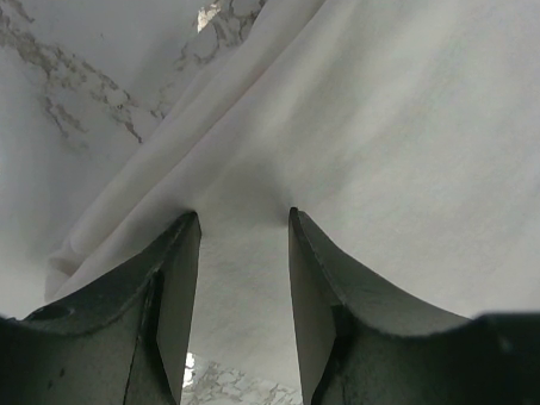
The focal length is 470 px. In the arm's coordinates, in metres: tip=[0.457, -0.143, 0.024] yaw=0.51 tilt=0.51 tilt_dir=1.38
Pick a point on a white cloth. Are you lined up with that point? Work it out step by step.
White cloth: at (420, 92)
Where the gripper would land: (237, 218)
Gap right in the image ≈ 0.058 m
Gap up in the image ≈ 0.038 m
Image right, in the arm's axes = (cos(yaw), sin(yaw)) = (cos(0.51), sin(0.51)) = (0.873, 0.488)
Image up, in the arm's axes = (-sin(yaw), cos(yaw)) = (-0.488, 0.873)
Move = gap right * image right + gap up * image up = 0.058 * (0.873, 0.488) + 0.038 * (-0.488, 0.873) = (0.032, 0.061) m
Goal = tip + move = (0.457, -0.143) + (0.032, 0.061) = (0.489, -0.082) m
Length of the move = sqrt(0.032^2 + 0.061^2) = 0.069 m
Lined up (within 0.02 m)? 0.069 >= 0.02, so no
